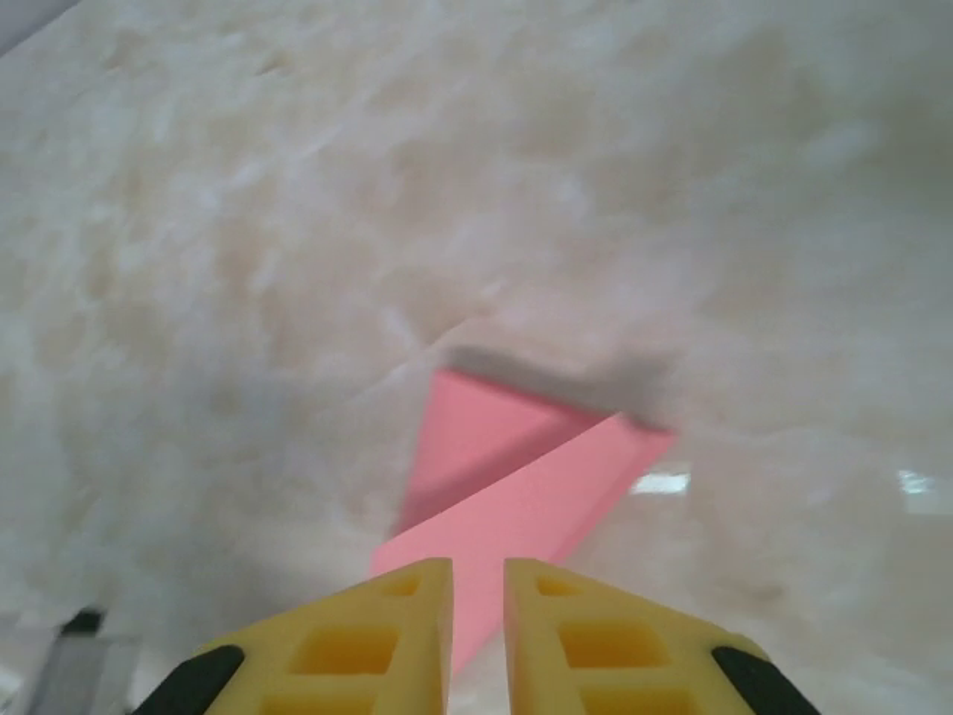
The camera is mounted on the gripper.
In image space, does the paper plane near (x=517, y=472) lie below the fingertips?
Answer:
No
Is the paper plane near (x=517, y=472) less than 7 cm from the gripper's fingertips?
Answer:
No
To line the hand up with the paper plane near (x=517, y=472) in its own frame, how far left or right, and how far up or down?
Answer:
Right 1.4 cm, down 5.0 cm
